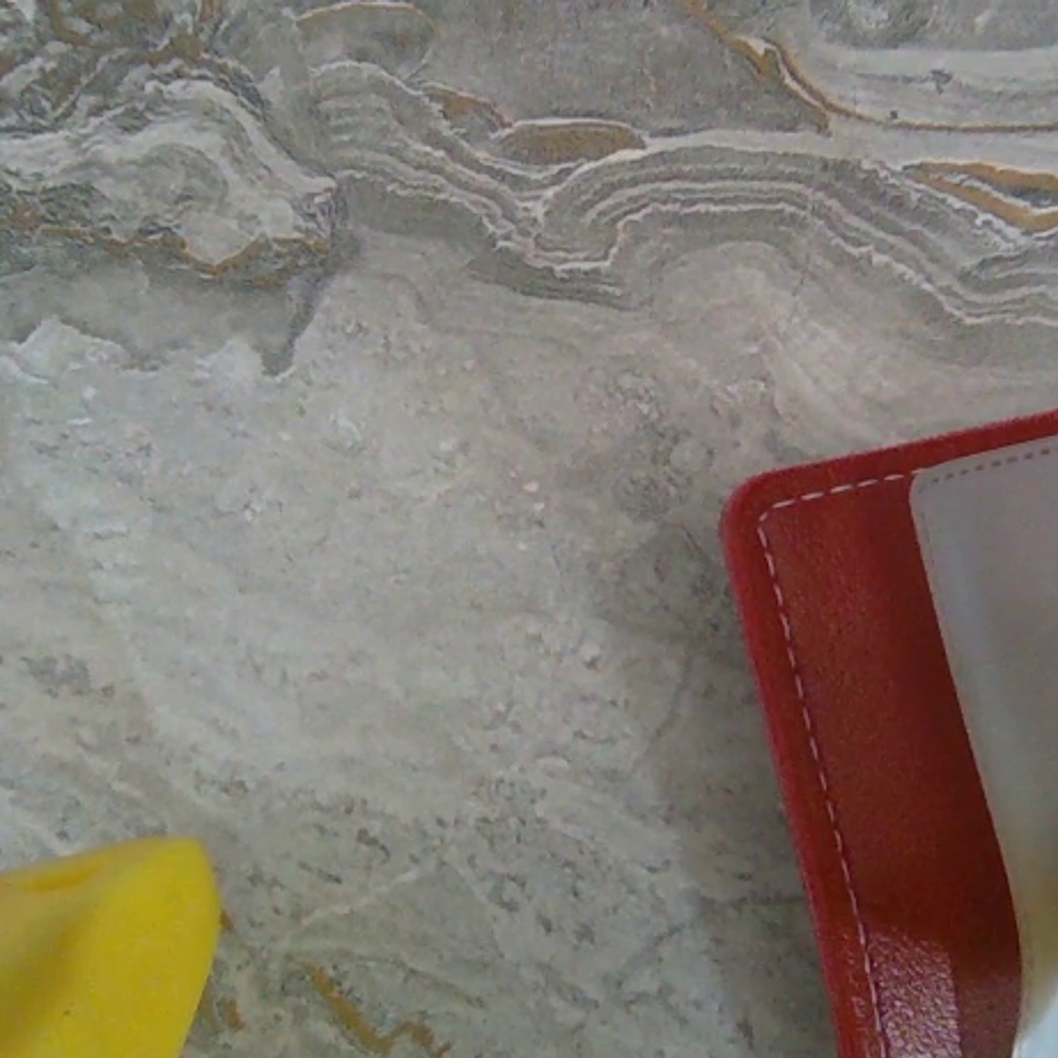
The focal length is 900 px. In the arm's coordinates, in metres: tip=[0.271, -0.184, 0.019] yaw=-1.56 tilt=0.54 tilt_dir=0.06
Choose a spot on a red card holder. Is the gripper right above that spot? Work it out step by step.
Red card holder: at (868, 733)
Spot straight below the gripper: (661, 876)
Error right in the image ≈ 0.020 m
Error up in the image ≈ 0.017 m
Image right, in the arm's axes = (cos(yaw), sin(yaw)) = (cos(-1.56), sin(-1.56)) = (0.011, -1.000)
Image up, in the arm's axes = (-sin(yaw), cos(yaw)) = (1.000, 0.011)
Move = error right * image right + error up * image up = 0.020 * (0.011, -1.000) + 0.017 * (1.000, 0.011) = (0.017, -0.020) m
Goal = tip + move = (0.271, -0.184) + (0.017, -0.020) = (0.288, -0.204) m
Length of the move = sqrt(0.017^2 + (-0.020)^2) = 0.026 m
Lined up (within 0.02 m)? 0.026 >= 0.02, so no
